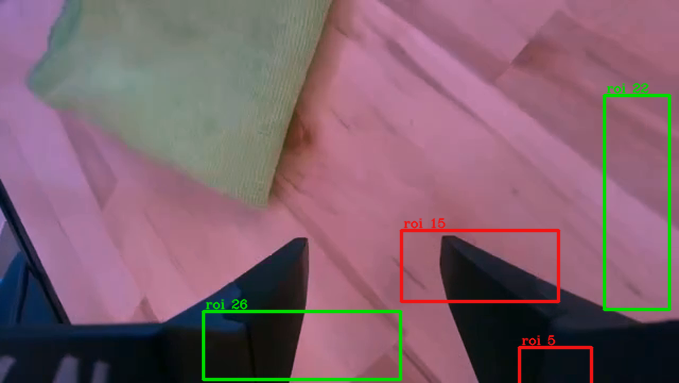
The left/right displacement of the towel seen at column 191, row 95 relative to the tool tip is 9.2 cm to the left.
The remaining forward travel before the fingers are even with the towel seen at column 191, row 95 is 9.3 cm.
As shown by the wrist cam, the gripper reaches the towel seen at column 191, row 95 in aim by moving up.
